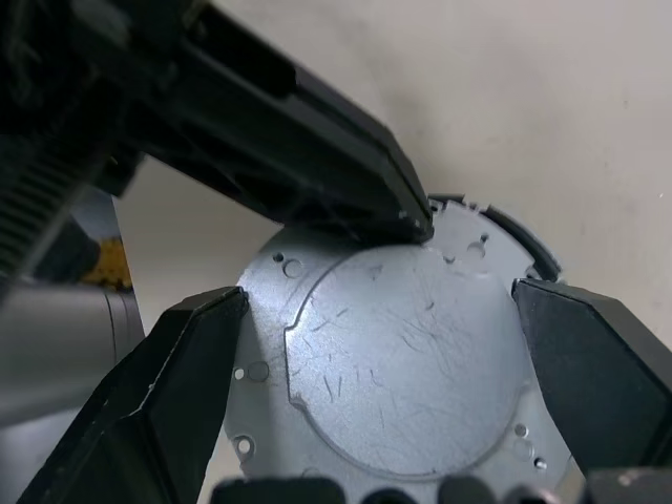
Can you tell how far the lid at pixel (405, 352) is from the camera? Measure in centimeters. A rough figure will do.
9
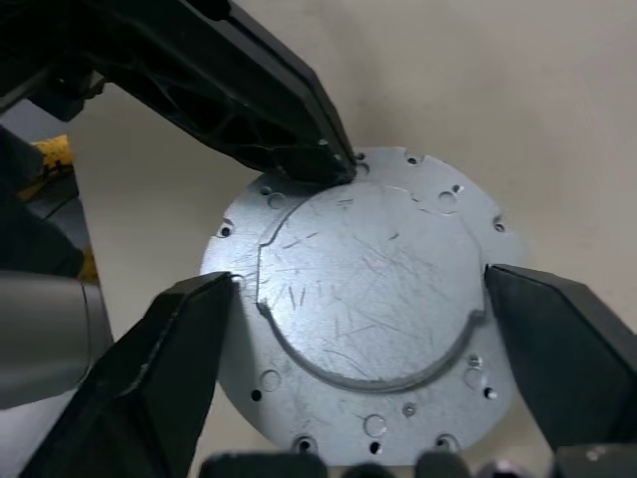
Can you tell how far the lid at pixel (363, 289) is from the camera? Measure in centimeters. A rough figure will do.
10
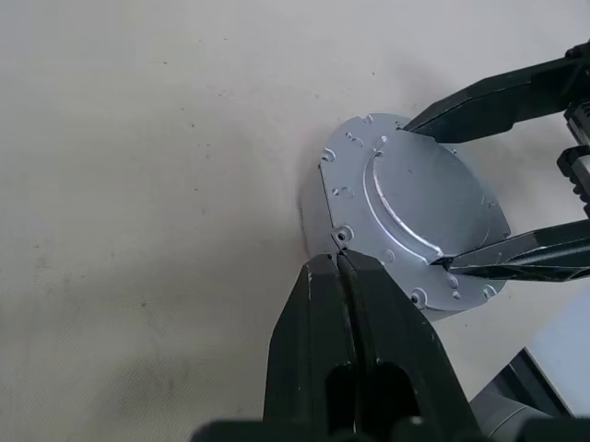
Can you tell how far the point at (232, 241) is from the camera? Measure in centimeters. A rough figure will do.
14
